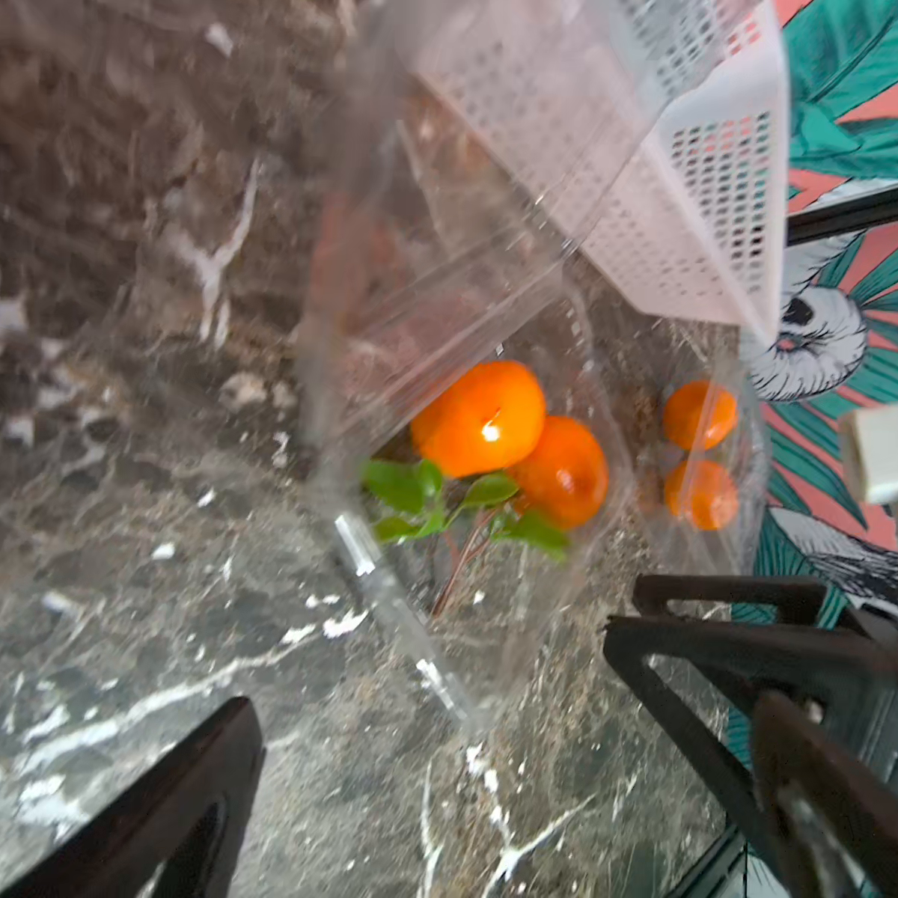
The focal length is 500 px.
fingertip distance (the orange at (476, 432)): 13 cm
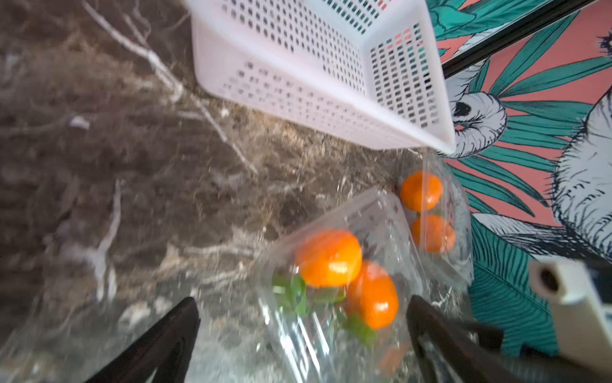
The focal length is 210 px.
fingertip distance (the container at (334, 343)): 17 cm
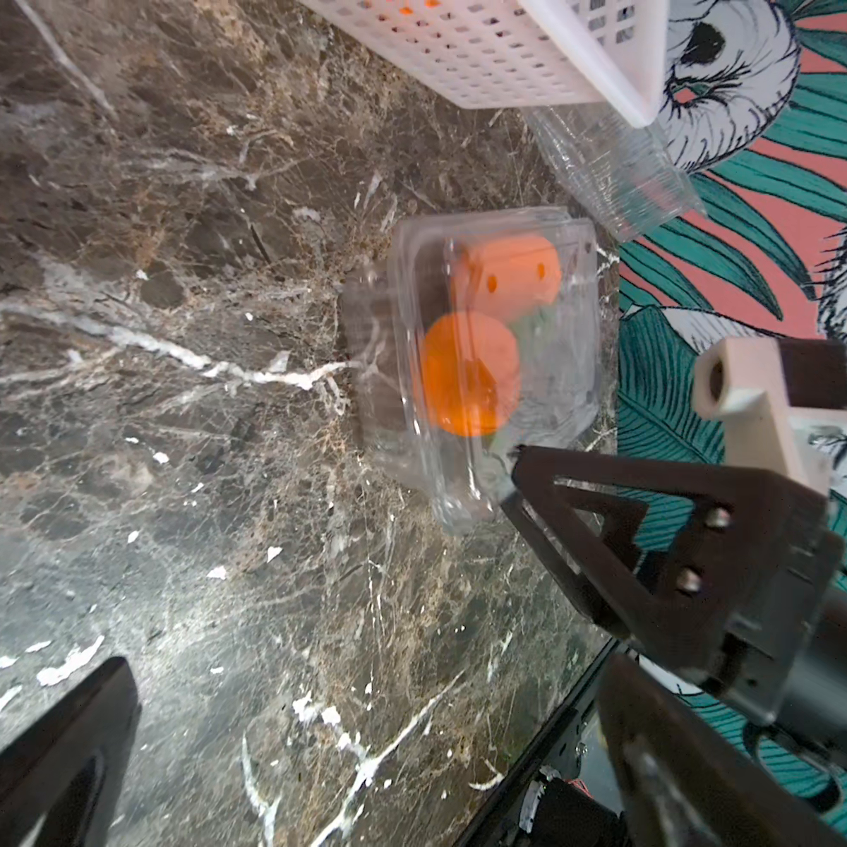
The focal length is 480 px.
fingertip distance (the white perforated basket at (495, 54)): 24 cm
